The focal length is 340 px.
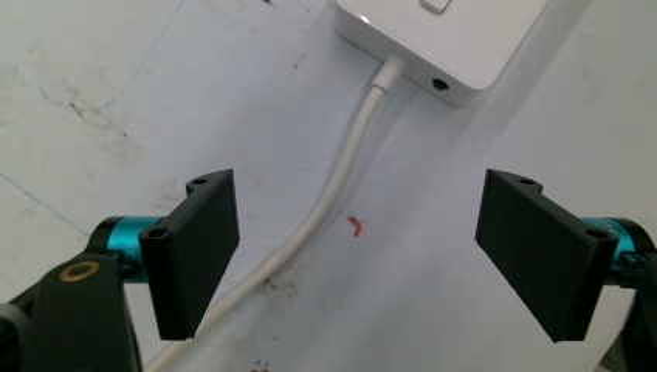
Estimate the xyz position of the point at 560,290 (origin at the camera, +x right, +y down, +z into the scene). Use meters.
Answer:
(0.051, 0.023, 0.073)

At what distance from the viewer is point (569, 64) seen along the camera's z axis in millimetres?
178

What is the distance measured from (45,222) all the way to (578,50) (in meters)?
0.311

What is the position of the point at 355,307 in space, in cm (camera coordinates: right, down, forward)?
(1.5, 6.6, 18.2)

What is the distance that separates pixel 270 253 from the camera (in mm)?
185

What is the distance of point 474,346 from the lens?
178 millimetres

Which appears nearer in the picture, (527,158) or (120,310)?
(120,310)

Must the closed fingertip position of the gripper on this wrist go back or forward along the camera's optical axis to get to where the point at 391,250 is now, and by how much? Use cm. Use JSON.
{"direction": "forward", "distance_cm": 6.8}

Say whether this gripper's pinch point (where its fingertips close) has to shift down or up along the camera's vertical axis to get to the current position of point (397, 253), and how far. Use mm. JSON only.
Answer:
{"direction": "down", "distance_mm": 29}

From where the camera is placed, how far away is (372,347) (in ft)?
0.594

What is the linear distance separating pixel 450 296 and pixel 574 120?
0.115 meters

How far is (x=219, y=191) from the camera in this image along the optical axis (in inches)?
3.73

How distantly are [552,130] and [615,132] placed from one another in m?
0.033

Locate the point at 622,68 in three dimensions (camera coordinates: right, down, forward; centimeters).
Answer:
(15.5, -6.2, 17.6)

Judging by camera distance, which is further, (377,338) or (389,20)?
(377,338)

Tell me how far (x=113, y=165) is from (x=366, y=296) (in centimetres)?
16.0

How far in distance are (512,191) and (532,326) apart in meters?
0.126

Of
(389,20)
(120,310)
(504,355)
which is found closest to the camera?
(120,310)

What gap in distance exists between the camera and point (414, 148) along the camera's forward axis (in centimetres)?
18.1

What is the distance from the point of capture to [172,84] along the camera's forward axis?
0.622ft

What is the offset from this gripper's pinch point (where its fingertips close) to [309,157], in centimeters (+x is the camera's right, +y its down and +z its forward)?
(-2.0, -2.3, 7.1)

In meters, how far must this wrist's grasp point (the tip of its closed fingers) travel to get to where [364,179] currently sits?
0.071

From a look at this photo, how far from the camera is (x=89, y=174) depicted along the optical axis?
19.2cm

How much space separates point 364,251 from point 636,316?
126 millimetres

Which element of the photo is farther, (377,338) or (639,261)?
(377,338)

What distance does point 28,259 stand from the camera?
19.3 cm

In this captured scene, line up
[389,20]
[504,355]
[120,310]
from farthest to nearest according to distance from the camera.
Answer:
[504,355] → [389,20] → [120,310]
